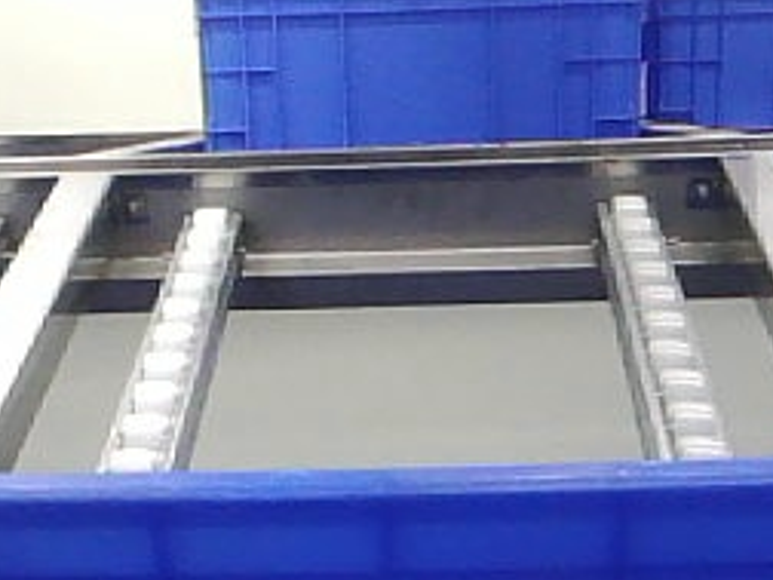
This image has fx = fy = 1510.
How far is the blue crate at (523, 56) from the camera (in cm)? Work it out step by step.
Physical size ≈ 42.1 cm
Edge pixels: (204, 69), (639, 52)
Apparent size = √((639 - 204)² + (69 - 52)²) = 435 px
Depth = focal length × physical size / apparent size = 1510 × 42.1 / 435 = 146.1 cm
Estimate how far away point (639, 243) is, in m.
1.02
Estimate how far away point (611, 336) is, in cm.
102.4
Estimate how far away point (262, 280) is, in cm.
111.2
